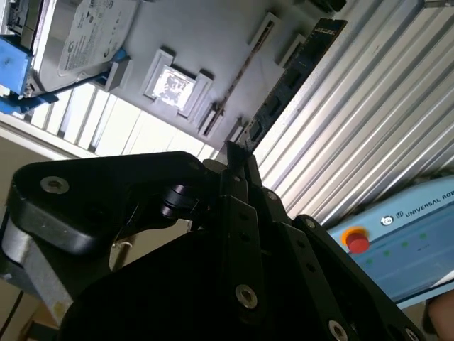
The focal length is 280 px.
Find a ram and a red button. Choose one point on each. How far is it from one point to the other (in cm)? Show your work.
Ram: at (291, 79), depth ≈ 13.8 cm
Red button: at (358, 243), depth ≈ 37.7 cm
Gap in the image plane ≈ 20.6 cm
Depth gap = 37.7 - 13.8 = 23.9 cm
Total distance = √(gap in the image plane² + depth gap²) = √(20.6² + 23.9²) = 31.6 cm
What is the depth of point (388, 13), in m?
0.29
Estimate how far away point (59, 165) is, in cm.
7.9
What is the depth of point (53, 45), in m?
0.17
